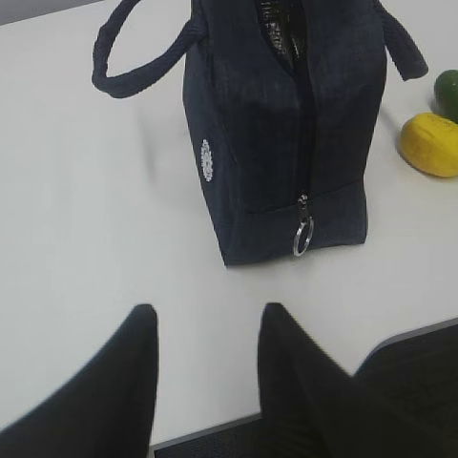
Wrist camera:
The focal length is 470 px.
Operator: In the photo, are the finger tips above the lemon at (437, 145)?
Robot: No.
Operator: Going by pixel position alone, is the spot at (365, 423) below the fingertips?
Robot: Yes.
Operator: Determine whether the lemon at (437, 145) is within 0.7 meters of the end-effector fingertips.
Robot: Yes.
